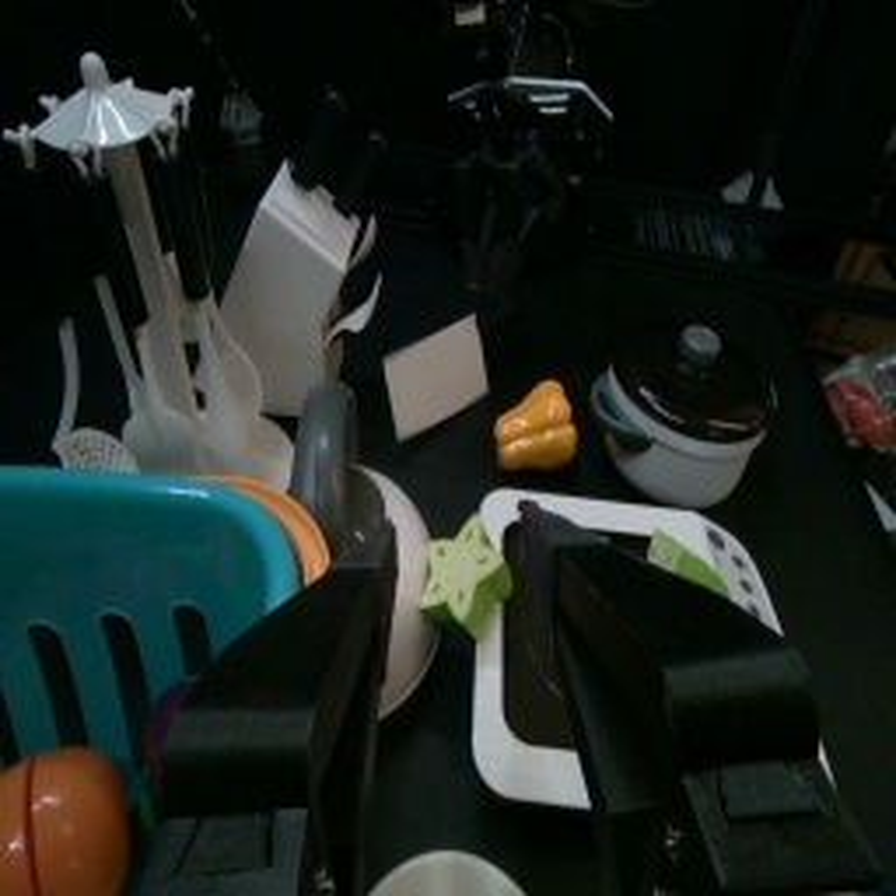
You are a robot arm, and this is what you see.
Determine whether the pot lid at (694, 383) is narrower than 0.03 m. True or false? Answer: false
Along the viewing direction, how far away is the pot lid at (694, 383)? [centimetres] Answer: 44.4
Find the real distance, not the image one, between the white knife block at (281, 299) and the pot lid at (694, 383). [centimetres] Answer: 34.0
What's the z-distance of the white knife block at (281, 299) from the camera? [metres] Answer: 0.447
